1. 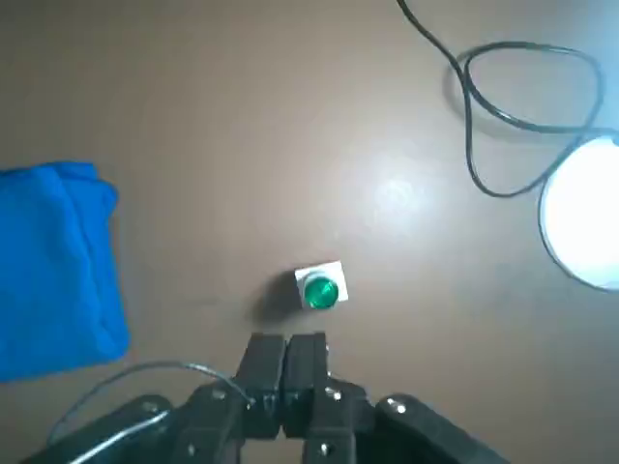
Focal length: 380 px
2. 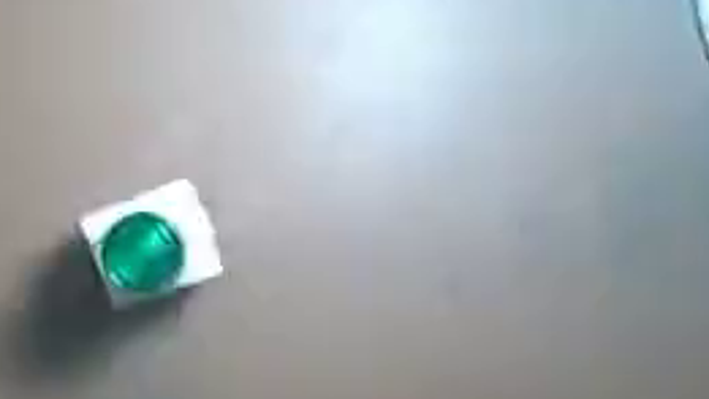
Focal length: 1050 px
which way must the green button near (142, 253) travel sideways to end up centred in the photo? right
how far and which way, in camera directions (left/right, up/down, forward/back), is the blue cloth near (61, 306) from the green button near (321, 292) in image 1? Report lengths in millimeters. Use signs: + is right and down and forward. -217, +21, +53
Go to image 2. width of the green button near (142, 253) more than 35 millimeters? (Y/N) N
